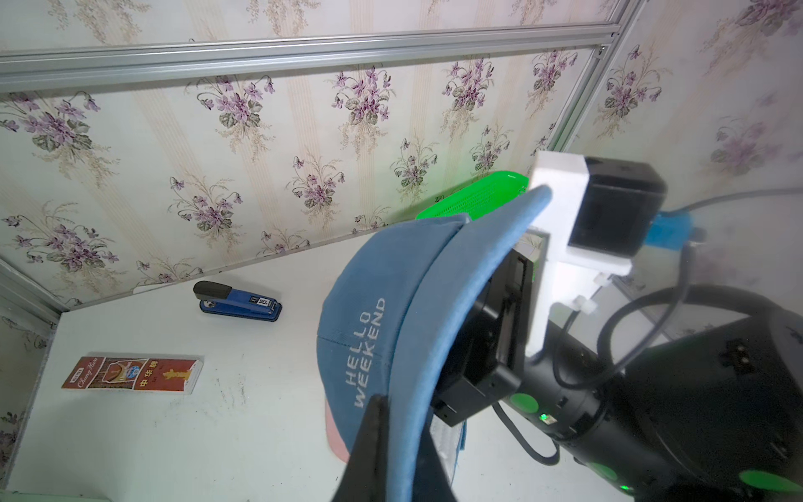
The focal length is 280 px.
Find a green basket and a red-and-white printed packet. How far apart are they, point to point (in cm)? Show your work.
Green basket: at (503, 185), depth ~ 75.5 cm
Red-and-white printed packet: at (168, 373), depth ~ 46.7 cm
Difference across the image ~ 75.1 cm
Depth difference = 75.5 - 46.7 = 28.8 cm
Total distance = sqrt(difference across the image**2 + depth difference**2) = sqrt(75.1**2 + 28.8**2) = 80.4 cm
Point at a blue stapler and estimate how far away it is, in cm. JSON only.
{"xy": [224, 300], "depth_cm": 52.3}
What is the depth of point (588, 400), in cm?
15.3
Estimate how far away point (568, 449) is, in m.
0.163
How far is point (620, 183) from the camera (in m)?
0.104
